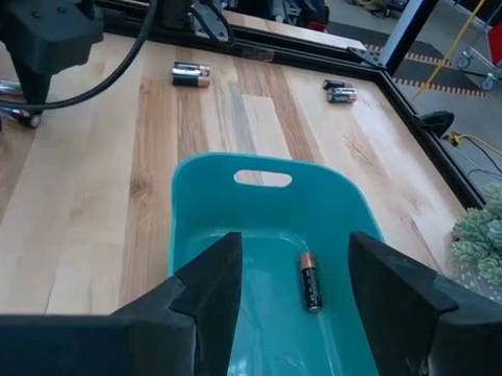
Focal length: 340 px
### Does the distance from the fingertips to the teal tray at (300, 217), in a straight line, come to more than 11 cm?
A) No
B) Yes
B)

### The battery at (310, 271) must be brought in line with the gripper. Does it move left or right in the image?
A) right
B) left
B)

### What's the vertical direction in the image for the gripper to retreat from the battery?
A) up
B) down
A)

